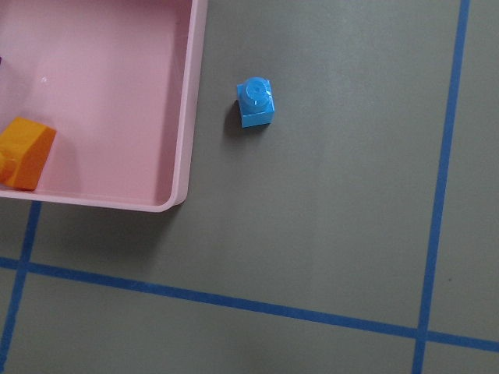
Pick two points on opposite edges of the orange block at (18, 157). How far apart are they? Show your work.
Physical size ≈ 6.6 cm
Endpoints: (9, 185), (32, 120)
Apparent size = √((32 − 9)² + (185 − 120)²) = 69 px
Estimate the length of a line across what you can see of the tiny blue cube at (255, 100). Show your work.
Physical size ≈ 3.1 cm
Endpoints: (238, 104), (272, 98)
Apparent size = √((272 − 238)² + (104 − 98)²) = 35 px
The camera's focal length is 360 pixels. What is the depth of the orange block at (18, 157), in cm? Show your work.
Distance = focal length × physical size / apparent size = 360 × 6.6 / 69 = 34.4 cm
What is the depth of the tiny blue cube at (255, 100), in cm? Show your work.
Distance = focal length × physical size / apparent size = 360 × 3.1 / 35 = 31.9 cm
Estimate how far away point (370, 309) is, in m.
0.351
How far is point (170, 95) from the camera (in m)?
0.367
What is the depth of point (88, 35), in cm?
37.1
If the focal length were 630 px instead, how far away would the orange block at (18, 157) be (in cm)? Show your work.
Distance = focal length × physical size / apparent size = 630 × 6.6 / 69 = 60.3 cm
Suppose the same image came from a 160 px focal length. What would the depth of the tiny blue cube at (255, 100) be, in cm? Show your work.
Distance = focal length × physical size / apparent size = 160 × 3.1 / 35 = 14.2 cm
